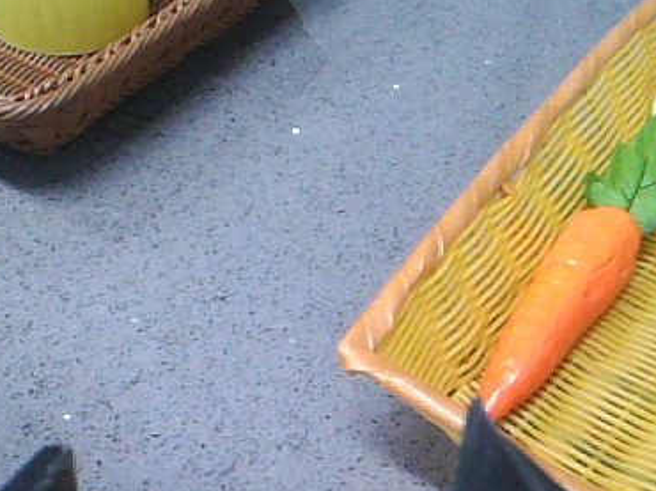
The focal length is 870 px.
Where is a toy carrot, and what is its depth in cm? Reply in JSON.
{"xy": [585, 270], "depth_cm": 40.9}
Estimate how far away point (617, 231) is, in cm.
42.2
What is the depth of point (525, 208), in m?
0.44
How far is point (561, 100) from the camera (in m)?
0.47
